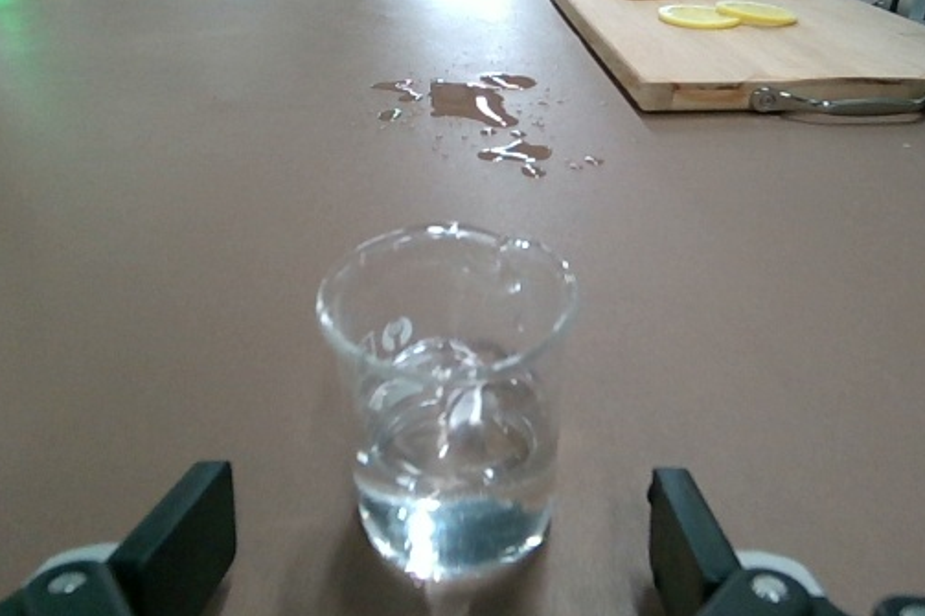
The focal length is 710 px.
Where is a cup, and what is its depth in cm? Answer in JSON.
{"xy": [449, 394], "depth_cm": 19.3}
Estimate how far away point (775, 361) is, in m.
0.207
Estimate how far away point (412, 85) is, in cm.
43.2
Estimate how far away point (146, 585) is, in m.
0.112
